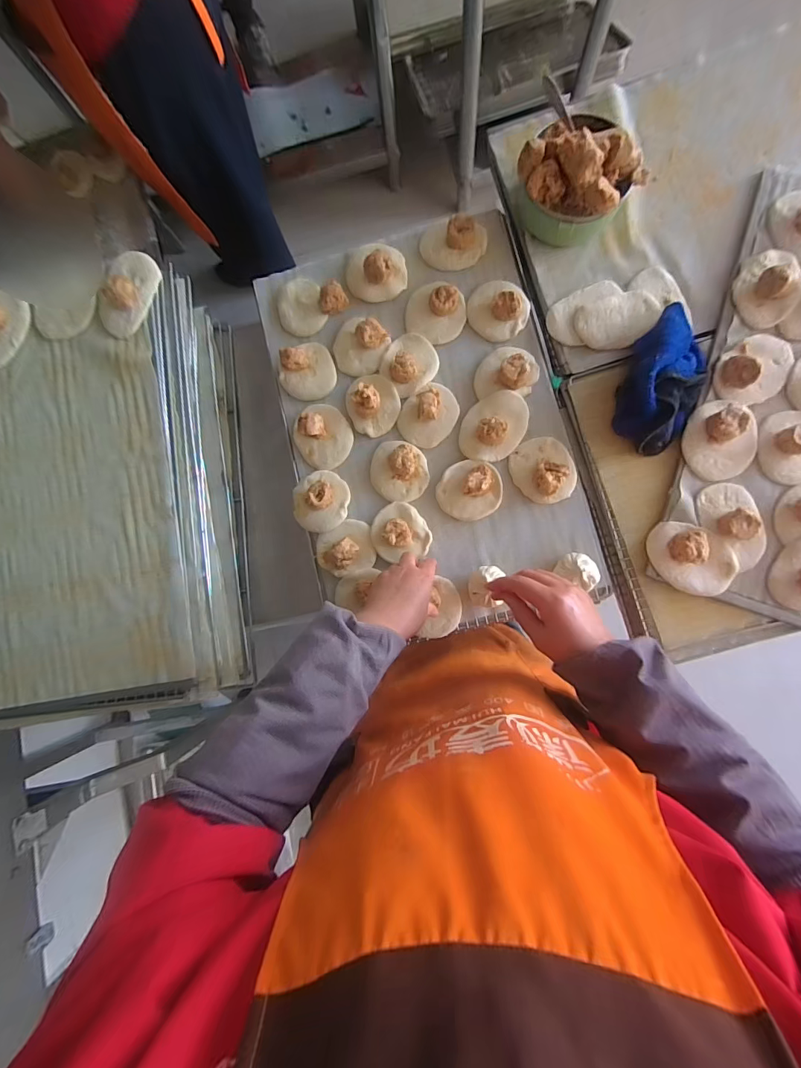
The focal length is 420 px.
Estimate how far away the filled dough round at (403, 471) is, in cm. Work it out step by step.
Edges: (399, 440), (399, 501)
True size ~ 8.7 cm
Apparent size = 501 - 440 = 61 px
Depth = focal length * true size / apparent size = 420 * 8.7 / 61 = 59.9 cm
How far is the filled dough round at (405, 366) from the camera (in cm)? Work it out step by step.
Edges: (389, 380), (432, 345)
True size ~ 8.1 cm
Apparent size = sqrt((432 - 389)**2 + (380 - 345)**2) = 55 px
Depth = focal length * true size / apparent size = 420 * 8.1 / 55 = 61.9 cm
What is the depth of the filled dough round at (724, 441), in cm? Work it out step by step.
Edges: (719, 400), (719, 482)
True size ~ 10.5 cm
Apparent size = 482 - 400 = 82 px
Depth = focal length * true size / apparent size = 420 * 10.5 / 82 = 53.8 cm
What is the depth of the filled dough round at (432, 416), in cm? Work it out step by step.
Edges: (404, 439), (453, 393)
True size ~ 9.6 cm
Apparent size = sqrt((453 - 404)**2 + (439 - 393)**2) = 67 px
Depth = focal length * true size / apparent size = 420 * 9.6 / 67 = 60.2 cm
